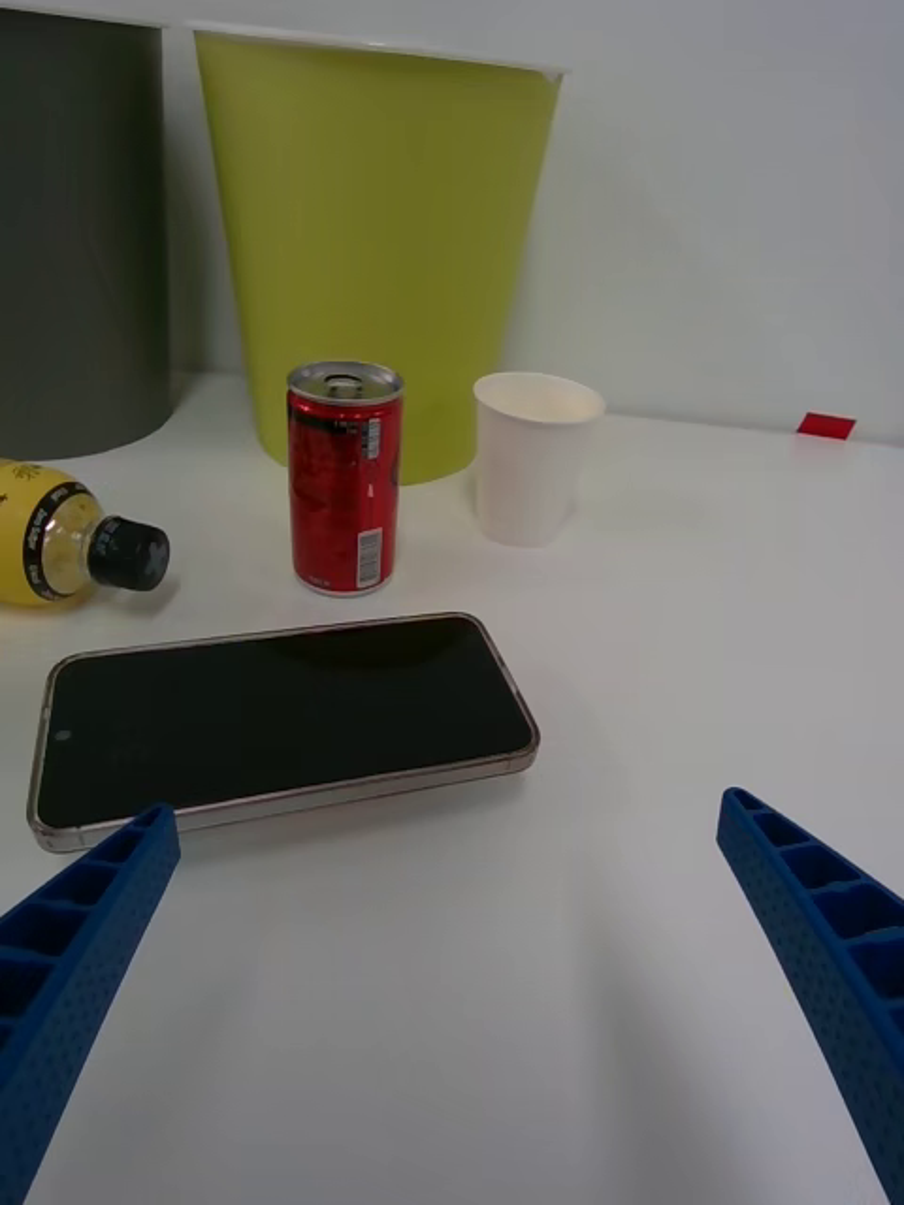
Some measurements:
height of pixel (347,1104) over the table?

approximately 0 mm

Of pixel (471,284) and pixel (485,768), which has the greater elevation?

pixel (471,284)

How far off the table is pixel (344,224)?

approximately 153 mm

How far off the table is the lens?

approximately 224 mm

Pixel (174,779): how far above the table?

approximately 33 mm

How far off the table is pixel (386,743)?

approximately 36 mm

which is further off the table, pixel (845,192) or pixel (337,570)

pixel (845,192)

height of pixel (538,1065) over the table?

approximately 0 mm

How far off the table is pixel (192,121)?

approximately 177 mm

